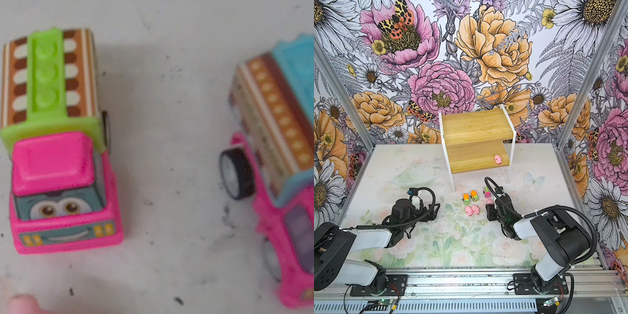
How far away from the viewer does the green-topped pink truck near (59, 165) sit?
9.6 cm
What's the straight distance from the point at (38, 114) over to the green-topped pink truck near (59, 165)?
1.3 cm
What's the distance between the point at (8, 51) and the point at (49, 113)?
2.5 cm
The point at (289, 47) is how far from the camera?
10.5 cm
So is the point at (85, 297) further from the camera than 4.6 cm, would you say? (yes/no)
yes
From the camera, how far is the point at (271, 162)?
9.9 cm
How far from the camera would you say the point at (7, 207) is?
12.3 cm
